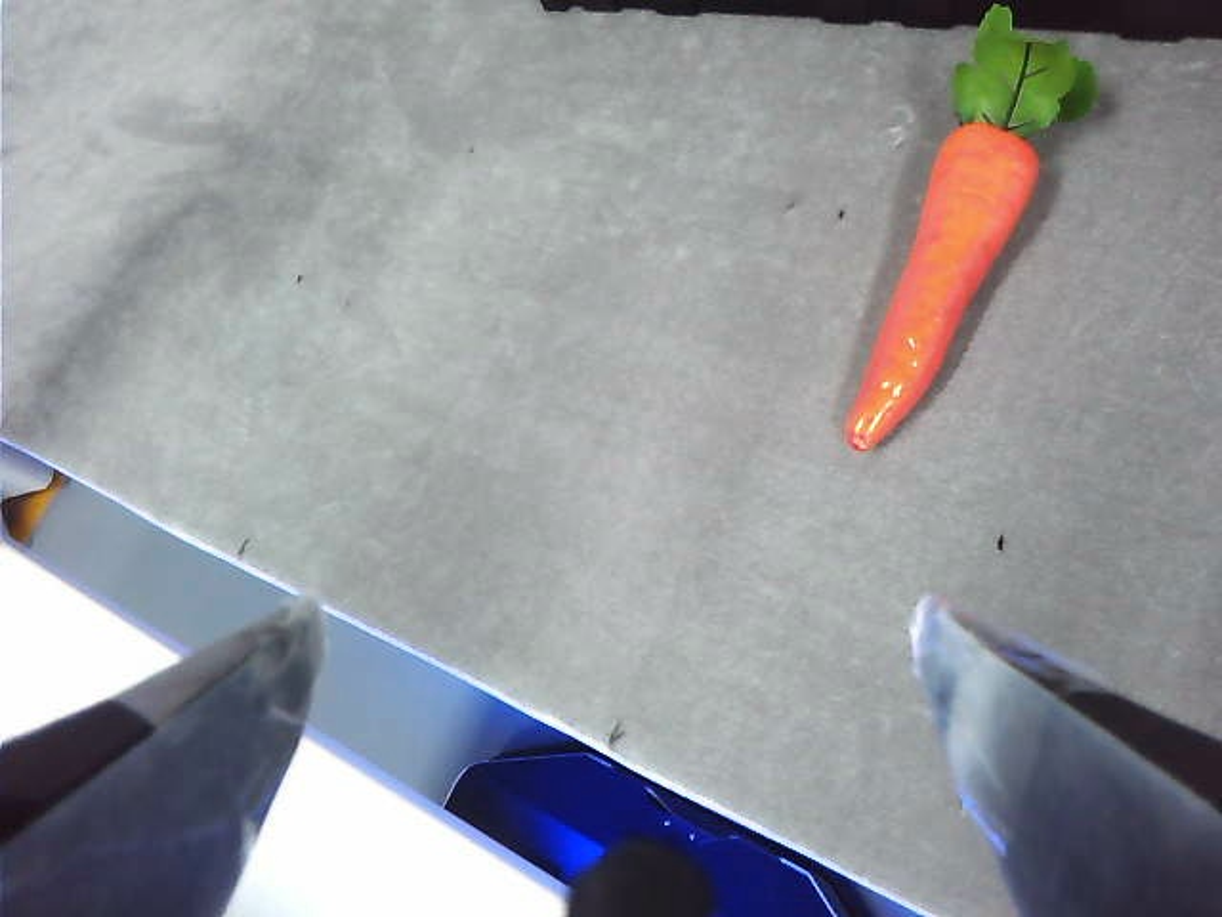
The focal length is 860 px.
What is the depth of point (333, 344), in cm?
46.4
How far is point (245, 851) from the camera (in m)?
0.11
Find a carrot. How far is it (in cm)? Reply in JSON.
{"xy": [1024, 85], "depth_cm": 33.8}
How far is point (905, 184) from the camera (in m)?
0.39
